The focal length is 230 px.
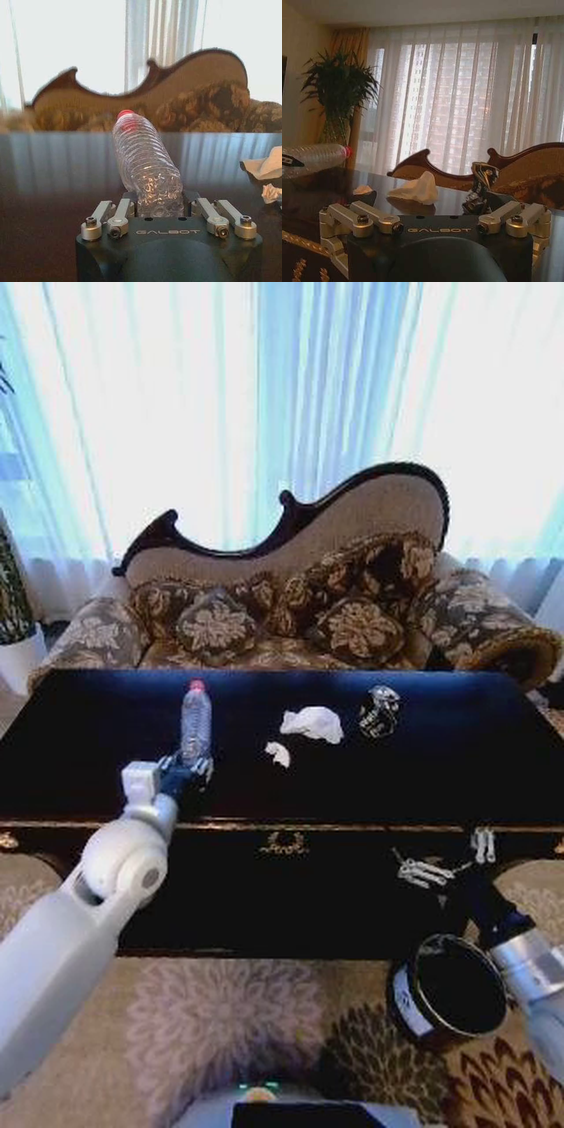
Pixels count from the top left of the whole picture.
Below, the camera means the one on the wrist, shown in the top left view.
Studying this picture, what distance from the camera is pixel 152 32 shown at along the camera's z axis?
7.113 feet

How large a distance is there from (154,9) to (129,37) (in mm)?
336

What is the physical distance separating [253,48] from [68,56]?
6.093 feet

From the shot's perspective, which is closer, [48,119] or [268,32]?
[48,119]

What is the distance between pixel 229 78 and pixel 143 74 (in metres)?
0.86

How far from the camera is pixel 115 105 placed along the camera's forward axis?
5.314 ft

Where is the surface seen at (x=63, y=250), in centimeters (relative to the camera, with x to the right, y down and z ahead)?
(-6.8, 9.6, 20.3)

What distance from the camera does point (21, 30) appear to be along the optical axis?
199.8 cm

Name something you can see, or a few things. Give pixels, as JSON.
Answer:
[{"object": "bottle", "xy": [144, 165]}]

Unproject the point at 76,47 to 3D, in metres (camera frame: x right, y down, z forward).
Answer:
(-0.579, -0.841, 2.107)

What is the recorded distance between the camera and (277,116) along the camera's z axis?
1.36m

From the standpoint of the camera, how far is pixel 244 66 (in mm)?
1765

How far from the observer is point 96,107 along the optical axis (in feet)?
5.23

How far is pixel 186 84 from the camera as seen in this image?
168.1cm

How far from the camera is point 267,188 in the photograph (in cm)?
29.0

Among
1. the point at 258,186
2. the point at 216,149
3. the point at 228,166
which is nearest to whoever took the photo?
the point at 258,186

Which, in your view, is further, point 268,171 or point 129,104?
point 129,104

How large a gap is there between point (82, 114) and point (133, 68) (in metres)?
0.97
